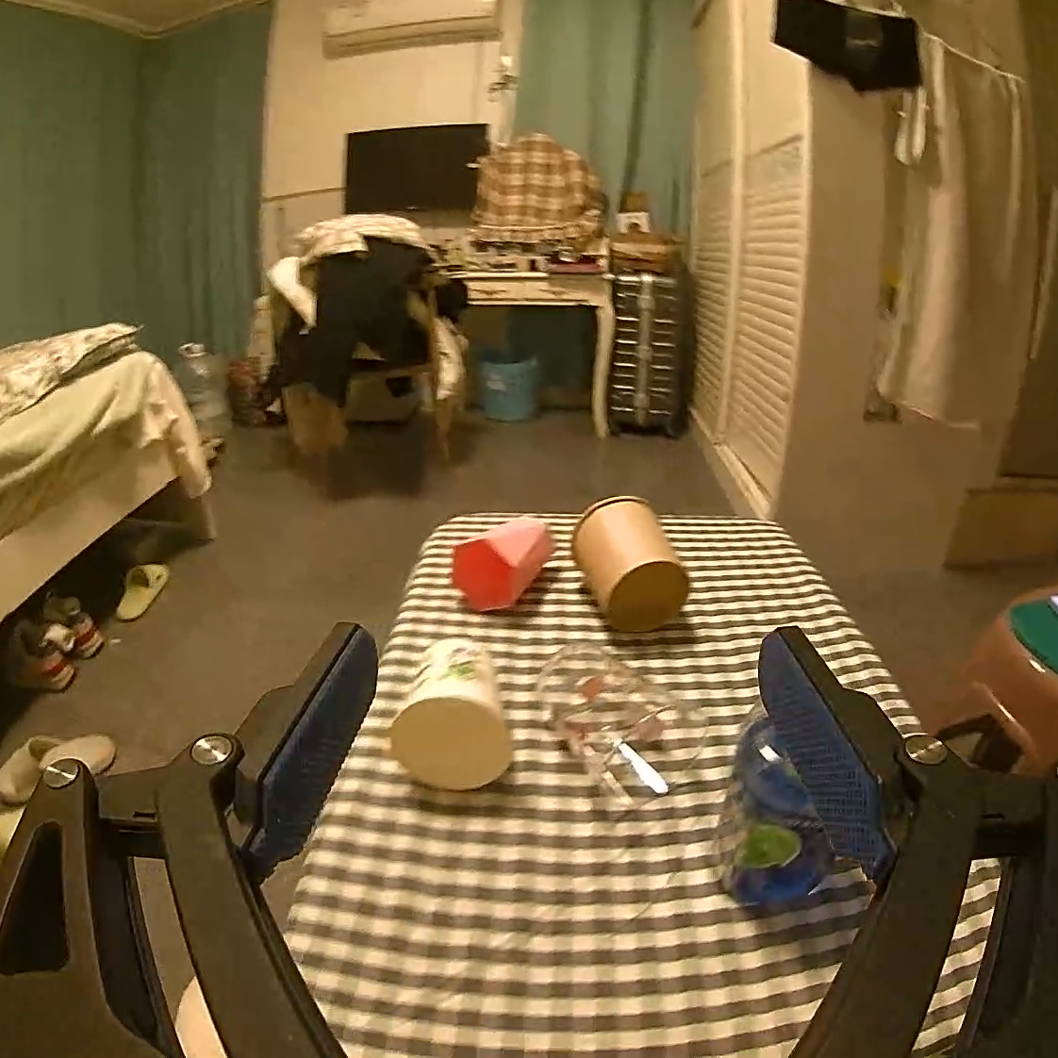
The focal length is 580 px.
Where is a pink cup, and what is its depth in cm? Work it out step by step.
Position in the image: (499, 560)
Edge pixels: (488, 531), (521, 597)
Span in pixels = sqrt((521 - 488)^2 + (597 - 531)^2) = 74 px
Actual span ≈ 6.2 cm
Depth = focal length * actual span / span in pixels = 580 * 6.2 / 74 = 48.6 cm
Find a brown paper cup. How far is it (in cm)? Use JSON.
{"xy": [631, 563], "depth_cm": 43.8}
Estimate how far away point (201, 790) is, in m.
0.062
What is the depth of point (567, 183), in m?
2.427
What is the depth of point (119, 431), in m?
1.091
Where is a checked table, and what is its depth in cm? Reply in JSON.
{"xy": [551, 926], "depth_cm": 22.2}
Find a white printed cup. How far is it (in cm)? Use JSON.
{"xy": [452, 714], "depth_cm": 29.2}
